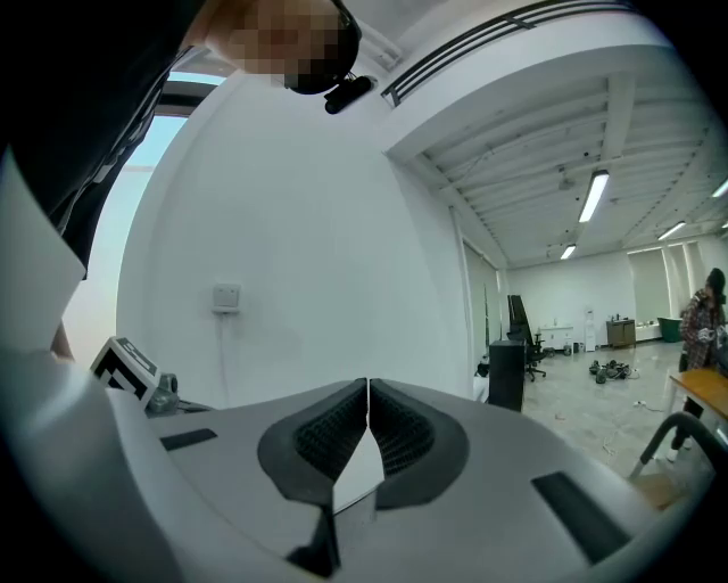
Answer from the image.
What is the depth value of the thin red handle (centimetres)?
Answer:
Not in this picture
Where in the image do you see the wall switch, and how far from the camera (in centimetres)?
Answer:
225,298, 42.7 cm
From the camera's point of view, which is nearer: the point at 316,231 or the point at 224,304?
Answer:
The point at 224,304
